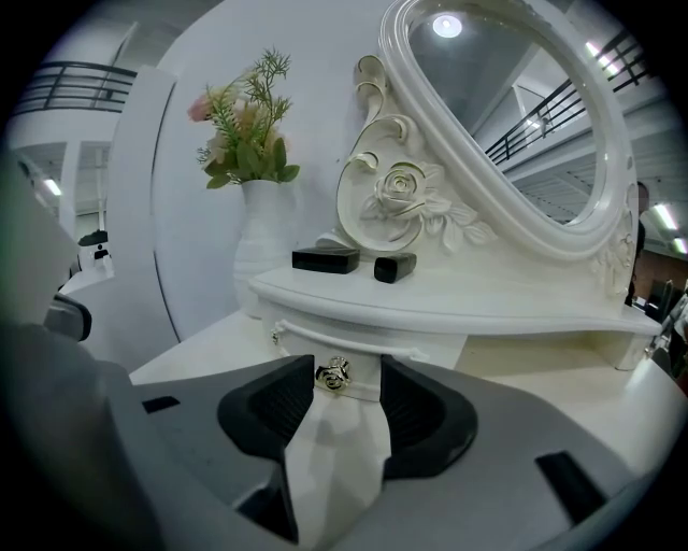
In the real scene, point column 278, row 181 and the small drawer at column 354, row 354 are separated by 9.2in, point to point.
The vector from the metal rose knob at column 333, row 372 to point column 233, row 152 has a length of 10.3in.
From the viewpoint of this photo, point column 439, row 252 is 7.4in away.
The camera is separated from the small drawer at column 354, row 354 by 4.5in.
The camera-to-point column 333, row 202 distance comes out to 9.9in.
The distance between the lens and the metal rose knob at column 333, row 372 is 4.6in.
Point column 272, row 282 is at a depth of 5.2in.
